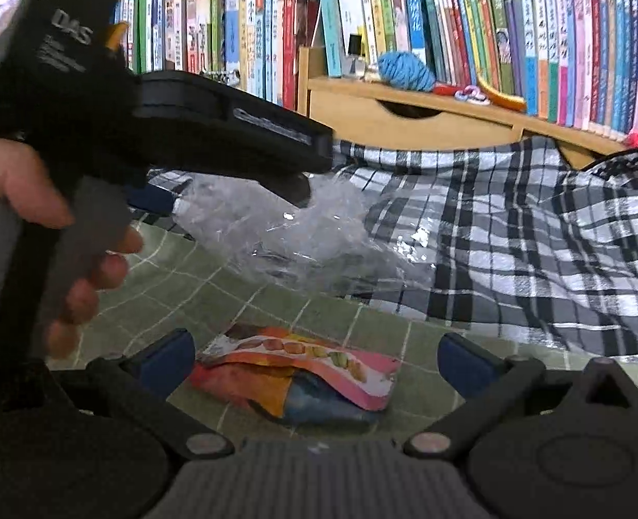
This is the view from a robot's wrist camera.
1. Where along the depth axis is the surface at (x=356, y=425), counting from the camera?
around 15 centimeters
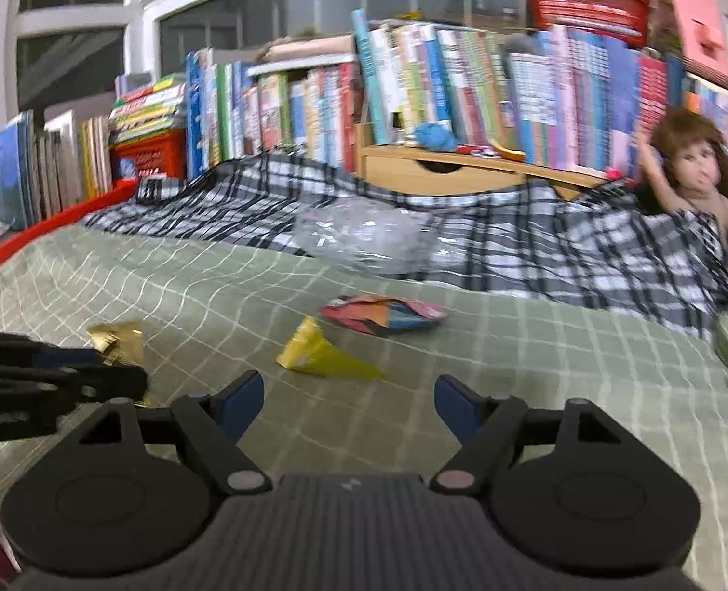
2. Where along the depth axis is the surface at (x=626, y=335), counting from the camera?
around 24 centimeters
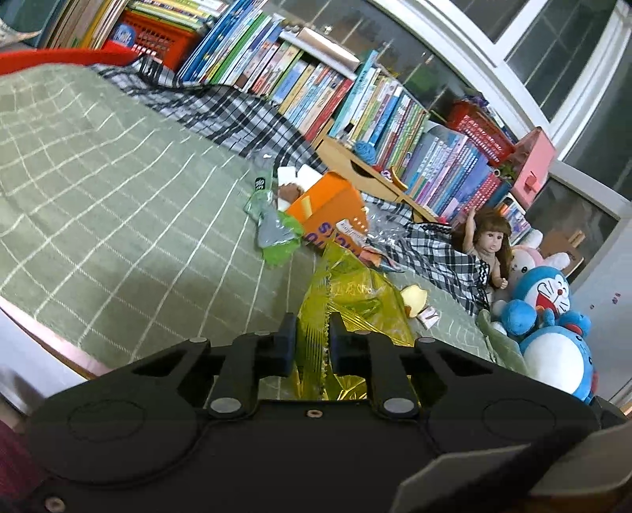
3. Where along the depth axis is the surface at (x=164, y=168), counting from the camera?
around 28 centimeters
